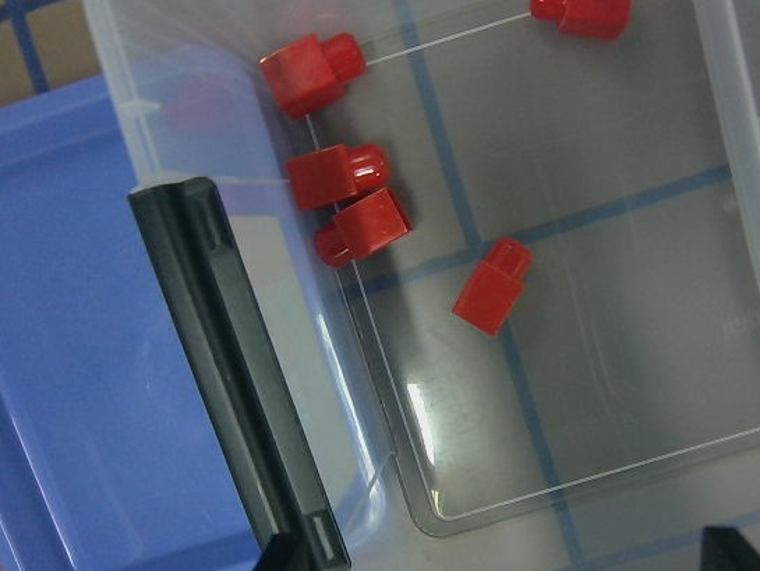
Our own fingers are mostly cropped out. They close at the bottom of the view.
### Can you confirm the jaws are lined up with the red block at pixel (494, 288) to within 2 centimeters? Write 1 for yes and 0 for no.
0

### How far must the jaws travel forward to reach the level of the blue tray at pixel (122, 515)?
0.281 meters

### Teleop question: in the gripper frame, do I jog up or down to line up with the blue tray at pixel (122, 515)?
down

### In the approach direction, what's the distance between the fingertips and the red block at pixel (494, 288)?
0.236 meters

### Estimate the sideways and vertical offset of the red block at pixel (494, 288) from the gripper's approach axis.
right 0.012 meters, up 0.046 meters

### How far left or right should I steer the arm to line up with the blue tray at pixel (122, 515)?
left 0.246 meters

